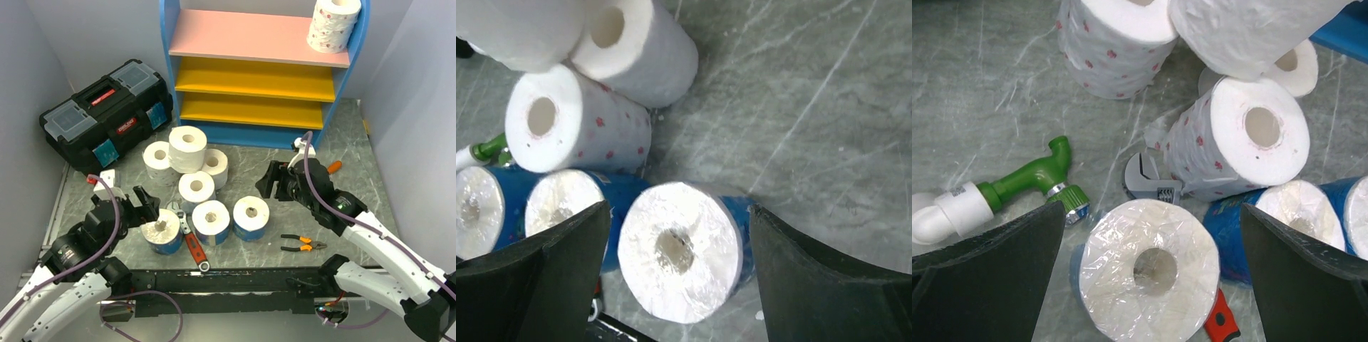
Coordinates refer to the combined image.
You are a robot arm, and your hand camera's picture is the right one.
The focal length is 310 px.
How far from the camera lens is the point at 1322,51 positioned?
49.5 centimetres

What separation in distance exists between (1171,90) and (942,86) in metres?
0.246

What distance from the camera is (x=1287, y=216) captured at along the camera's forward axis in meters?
0.274

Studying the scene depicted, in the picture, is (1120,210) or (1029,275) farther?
(1120,210)

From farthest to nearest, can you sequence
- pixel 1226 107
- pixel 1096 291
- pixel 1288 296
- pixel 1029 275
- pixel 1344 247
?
pixel 1344 247, pixel 1226 107, pixel 1096 291, pixel 1029 275, pixel 1288 296

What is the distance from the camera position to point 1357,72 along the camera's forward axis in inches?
20.12

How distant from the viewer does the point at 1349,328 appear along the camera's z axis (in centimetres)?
6.1

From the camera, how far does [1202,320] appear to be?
0.230 m

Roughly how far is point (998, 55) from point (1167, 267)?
0.280m

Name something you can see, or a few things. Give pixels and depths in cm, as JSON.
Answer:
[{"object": "blue-wrapped roll", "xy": [1149, 269], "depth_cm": 22.9}]

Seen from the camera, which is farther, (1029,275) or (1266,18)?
(1266,18)

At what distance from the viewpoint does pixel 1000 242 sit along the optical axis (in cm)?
9.4

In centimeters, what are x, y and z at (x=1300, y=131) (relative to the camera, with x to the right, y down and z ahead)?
(15.6, -3.8, 28.6)

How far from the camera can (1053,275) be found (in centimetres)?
30.5

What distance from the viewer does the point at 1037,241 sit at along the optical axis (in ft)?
0.394

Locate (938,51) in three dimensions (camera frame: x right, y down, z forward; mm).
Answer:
(-201, -120, 322)

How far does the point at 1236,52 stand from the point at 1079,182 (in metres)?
0.198

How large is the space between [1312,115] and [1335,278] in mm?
461
